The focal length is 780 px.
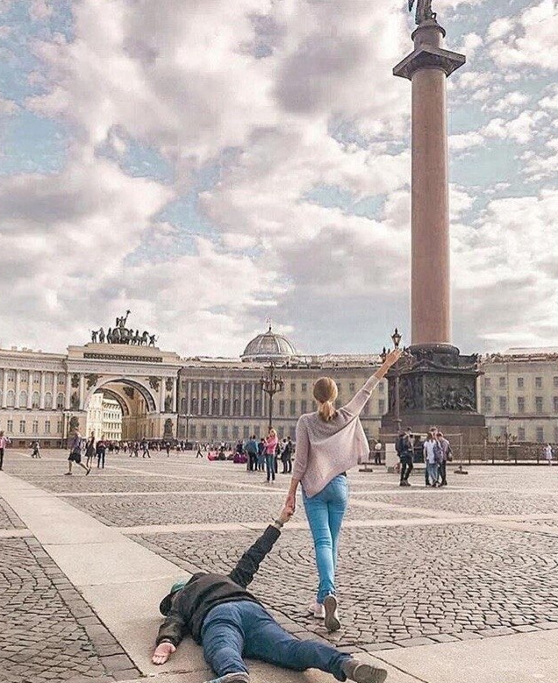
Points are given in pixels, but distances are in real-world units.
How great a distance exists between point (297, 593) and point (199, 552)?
2269mm

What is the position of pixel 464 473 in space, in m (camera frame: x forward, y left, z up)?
(30.97, -7.40, -5.29)

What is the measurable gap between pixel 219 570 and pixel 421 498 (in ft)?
34.2

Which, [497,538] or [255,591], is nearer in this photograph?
[255,591]

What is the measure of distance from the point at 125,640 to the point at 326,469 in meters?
1.82

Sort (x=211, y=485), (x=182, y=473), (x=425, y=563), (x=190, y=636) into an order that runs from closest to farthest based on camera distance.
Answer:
(x=190, y=636)
(x=425, y=563)
(x=211, y=485)
(x=182, y=473)

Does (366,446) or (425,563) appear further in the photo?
(425,563)

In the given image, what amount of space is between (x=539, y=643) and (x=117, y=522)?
24.5ft

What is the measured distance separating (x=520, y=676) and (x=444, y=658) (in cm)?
48

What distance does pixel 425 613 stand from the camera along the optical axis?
572 cm

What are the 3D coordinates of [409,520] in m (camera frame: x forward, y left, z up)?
(12.13, -2.04, -2.80)

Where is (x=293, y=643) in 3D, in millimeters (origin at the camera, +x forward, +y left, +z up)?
(4137, -77, -1614)

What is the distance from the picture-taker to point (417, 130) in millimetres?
39396

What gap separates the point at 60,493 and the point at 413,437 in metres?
18.7

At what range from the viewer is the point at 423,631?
5210mm

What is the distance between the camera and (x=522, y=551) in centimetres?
885

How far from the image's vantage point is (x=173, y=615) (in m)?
4.92

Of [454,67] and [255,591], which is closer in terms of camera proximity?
[255,591]

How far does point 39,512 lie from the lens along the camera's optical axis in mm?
12692

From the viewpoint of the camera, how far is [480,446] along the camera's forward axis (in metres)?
39.5

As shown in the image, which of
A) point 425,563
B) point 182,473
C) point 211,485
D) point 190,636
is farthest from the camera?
point 182,473

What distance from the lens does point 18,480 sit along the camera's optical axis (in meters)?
23.1

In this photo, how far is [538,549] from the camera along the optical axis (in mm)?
9079
